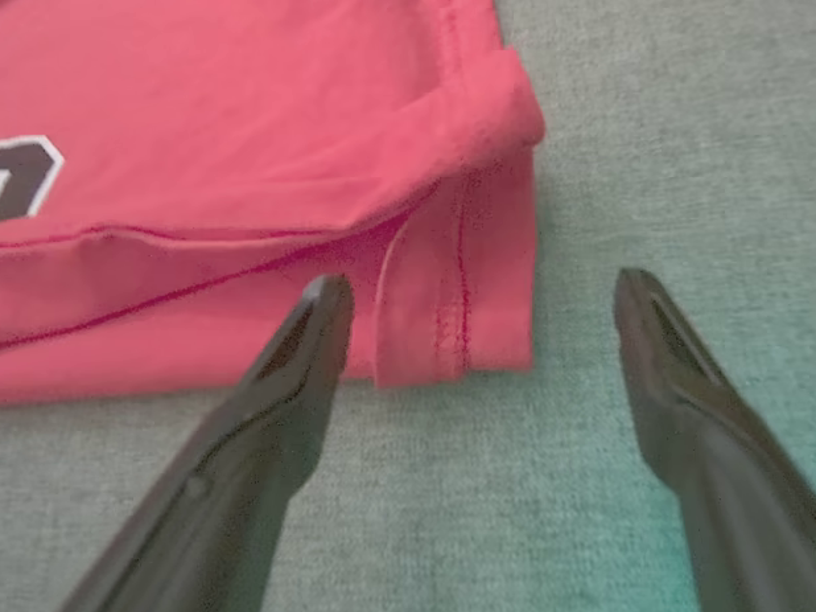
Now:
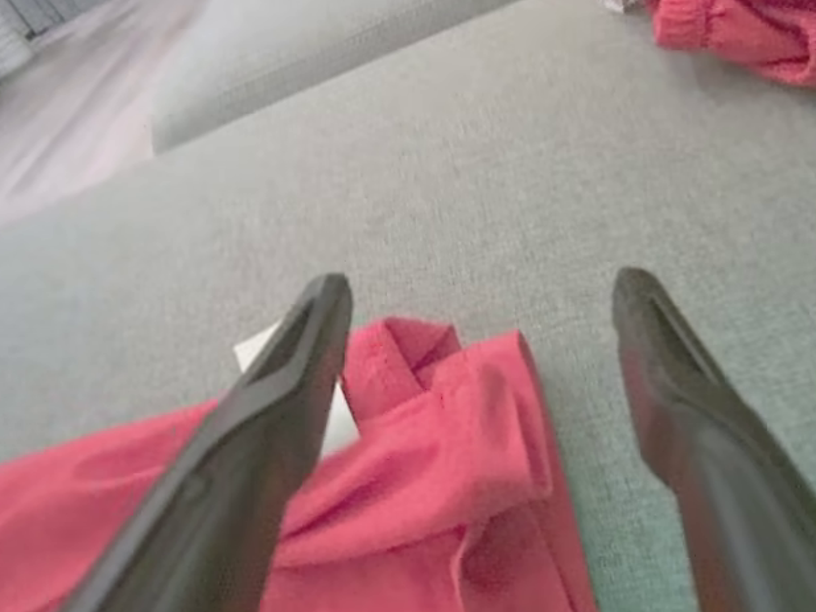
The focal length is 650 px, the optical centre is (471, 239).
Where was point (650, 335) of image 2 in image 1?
on the gripper
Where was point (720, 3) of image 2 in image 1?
out of view
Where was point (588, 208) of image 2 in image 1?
[748, 14]
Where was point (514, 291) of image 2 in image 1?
[635, 116]
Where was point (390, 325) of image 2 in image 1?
[478, 140]
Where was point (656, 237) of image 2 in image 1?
out of view
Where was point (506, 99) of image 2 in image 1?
out of view
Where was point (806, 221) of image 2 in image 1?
out of view
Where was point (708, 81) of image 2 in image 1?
out of view
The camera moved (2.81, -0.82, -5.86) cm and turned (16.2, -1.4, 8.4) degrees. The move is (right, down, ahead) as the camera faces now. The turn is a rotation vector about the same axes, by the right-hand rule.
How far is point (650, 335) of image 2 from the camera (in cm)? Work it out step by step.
Match in image 1: it moves with the camera, so can't triangulate
Depth ≈ 9.3 cm
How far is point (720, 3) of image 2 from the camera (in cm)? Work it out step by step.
Match in image 1: out of view, so can't triangulate
Depth ≈ 23.9 cm
